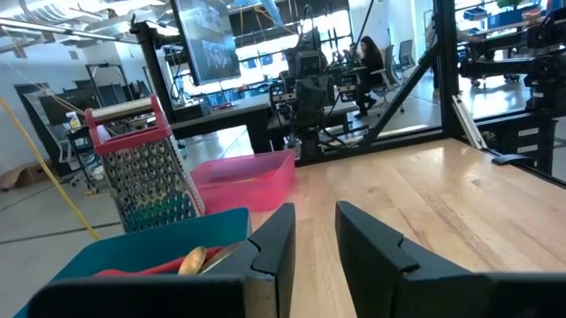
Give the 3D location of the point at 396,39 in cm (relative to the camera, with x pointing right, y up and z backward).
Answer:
(160.8, 177.7, -411.2)

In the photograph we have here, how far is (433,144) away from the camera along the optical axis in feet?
2.307

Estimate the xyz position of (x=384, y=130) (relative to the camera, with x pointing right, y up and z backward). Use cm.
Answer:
(28.2, 9.1, -81.7)

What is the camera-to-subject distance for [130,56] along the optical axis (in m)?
5.047

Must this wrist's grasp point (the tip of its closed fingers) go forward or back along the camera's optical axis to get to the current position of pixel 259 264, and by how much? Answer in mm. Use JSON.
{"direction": "back", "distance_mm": 48}

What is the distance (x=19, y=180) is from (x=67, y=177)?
1.015 meters

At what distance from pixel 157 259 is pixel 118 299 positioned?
0.448 m

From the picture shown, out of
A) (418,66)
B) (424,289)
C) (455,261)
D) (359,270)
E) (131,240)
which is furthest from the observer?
(418,66)

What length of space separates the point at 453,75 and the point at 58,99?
4952mm

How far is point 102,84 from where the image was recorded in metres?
4.689

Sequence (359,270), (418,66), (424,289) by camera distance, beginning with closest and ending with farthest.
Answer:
(424,289) < (359,270) < (418,66)

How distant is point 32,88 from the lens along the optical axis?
14.185 feet

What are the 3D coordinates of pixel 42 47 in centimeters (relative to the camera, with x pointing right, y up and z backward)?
(-375.0, 178.0, -438.4)

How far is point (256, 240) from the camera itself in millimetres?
74

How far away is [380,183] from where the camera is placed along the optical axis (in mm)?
563

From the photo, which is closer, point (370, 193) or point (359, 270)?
point (359, 270)

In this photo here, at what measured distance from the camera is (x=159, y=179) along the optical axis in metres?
0.453

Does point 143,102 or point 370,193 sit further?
point 370,193

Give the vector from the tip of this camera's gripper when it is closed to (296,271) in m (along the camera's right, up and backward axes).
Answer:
(0.005, -0.124, -0.262)

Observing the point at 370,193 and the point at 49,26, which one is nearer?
the point at 370,193

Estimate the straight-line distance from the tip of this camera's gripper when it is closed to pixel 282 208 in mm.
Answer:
16

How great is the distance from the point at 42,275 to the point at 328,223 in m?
2.719

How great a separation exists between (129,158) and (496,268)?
1.595ft

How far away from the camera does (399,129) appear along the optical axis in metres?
0.806

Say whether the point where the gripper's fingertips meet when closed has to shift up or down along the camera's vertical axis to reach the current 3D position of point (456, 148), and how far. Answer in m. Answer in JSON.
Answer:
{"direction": "up", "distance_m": 0.049}

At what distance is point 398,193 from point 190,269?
361 mm

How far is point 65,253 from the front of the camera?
2458 mm
